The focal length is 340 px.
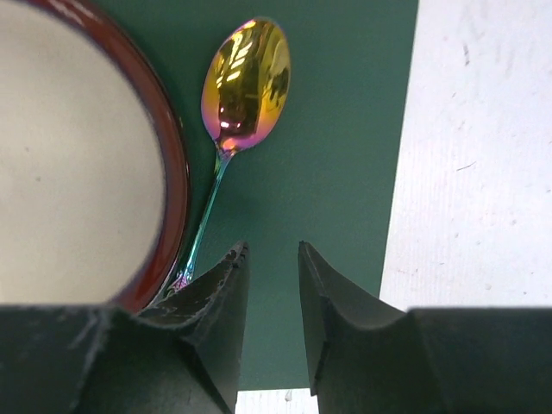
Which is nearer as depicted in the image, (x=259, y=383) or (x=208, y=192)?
(x=208, y=192)

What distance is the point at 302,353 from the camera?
0.226m

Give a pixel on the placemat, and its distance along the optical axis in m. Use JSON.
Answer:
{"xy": [336, 172], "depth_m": 0.202}

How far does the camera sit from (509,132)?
0.214 m

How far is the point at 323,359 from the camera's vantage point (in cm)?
7.7

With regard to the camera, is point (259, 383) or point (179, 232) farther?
point (259, 383)

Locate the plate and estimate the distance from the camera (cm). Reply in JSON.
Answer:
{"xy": [70, 155], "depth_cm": 17.1}

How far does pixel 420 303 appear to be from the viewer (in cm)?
23.1

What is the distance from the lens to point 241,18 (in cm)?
17.7

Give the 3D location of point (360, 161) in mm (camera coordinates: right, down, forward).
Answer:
(51, -29, 203)

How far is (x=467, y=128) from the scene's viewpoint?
20.9 centimetres

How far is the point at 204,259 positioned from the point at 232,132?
79mm

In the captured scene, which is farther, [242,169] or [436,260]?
[436,260]

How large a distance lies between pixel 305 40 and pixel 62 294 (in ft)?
0.639

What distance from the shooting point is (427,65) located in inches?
7.77

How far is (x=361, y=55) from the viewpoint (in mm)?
190

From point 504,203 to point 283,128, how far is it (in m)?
0.159

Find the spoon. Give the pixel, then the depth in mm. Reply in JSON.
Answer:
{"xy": [246, 82], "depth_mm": 153}

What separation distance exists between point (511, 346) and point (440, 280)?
0.722ft

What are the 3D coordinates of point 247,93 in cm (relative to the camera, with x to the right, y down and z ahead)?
(-1.4, -5.4, 15.6)
